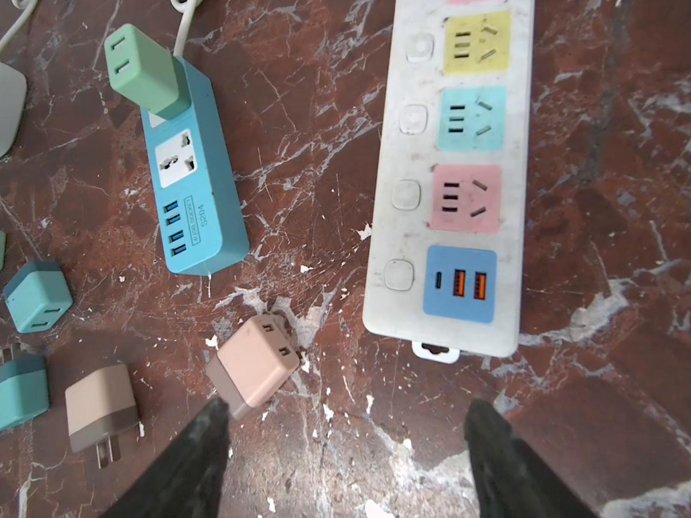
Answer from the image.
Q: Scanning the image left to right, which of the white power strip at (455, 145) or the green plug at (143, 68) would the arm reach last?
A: the white power strip
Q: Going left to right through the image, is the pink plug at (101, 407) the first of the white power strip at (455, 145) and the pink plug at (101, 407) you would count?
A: yes
